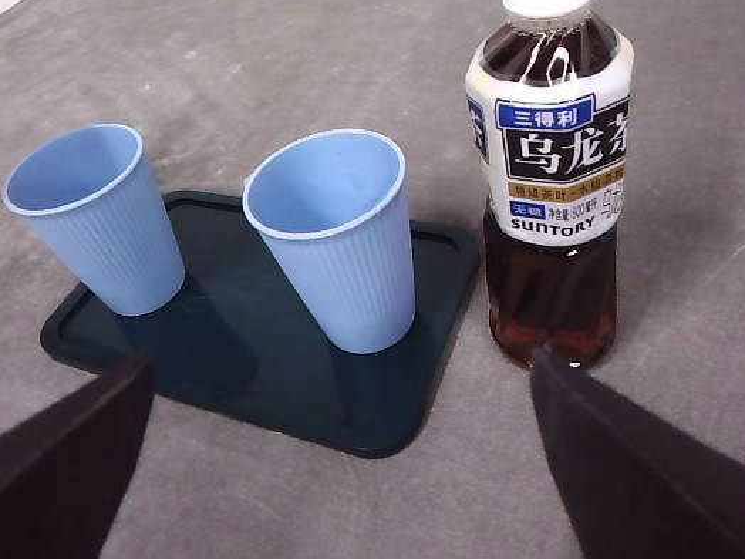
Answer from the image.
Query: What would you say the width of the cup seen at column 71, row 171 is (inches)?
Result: 3.0
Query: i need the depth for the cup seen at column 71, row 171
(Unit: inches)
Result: 16.2
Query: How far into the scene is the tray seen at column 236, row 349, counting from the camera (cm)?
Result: 38.8
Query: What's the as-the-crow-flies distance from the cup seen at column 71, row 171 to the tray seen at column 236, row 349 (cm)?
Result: 15.7
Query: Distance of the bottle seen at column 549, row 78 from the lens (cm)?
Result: 22.1
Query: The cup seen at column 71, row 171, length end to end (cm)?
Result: 12.1
